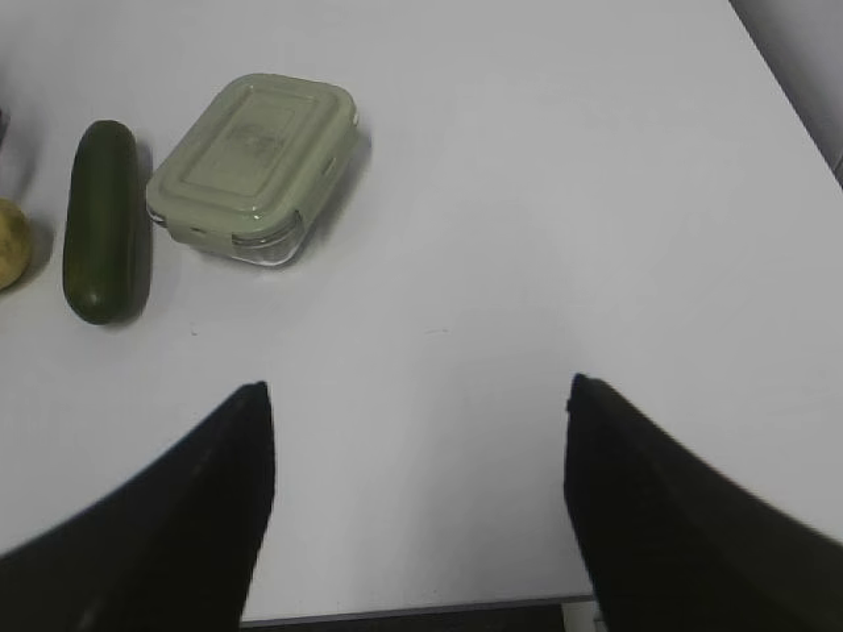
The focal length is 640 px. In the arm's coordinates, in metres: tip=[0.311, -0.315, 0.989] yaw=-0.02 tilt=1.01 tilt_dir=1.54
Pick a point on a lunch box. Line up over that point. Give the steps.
Lunch box: pixel (249, 165)
Where the gripper would land: (405, 606)
Error right in the image: about -0.096 m
Error up in the image: about 0.242 m
Image right, in the arm's axes = (cos(yaw), sin(yaw)) = (cos(-0.02), sin(-0.02)) = (1.000, -0.020)
Image up, in the arm's axes = (-sin(yaw), cos(yaw)) = (0.020, 1.000)
Move = error right * image right + error up * image up = -0.096 * (1.000, -0.020) + 0.242 * (0.020, 1.000) = (-0.091, 0.244) m
New position = tip + move = (0.311, -0.315) + (-0.091, 0.244) = (0.220, -0.071) m
Distance to move = sqrt((-0.091)^2 + 0.244^2) = 0.260 m
Already lined up (within 0.02 m)? 0.260 >= 0.02, so no
